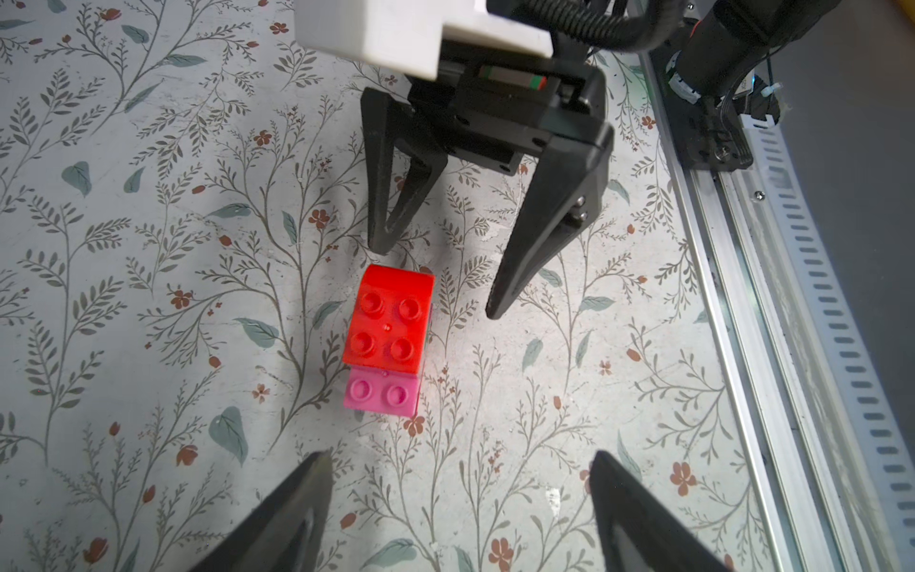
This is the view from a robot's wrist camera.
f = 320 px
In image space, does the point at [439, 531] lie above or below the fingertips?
below
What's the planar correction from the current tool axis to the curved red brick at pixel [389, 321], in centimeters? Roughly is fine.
3 cm to the left, 0 cm up
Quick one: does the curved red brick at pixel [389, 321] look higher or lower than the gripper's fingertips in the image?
higher
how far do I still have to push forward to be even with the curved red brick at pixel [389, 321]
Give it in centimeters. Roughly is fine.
around 7 cm
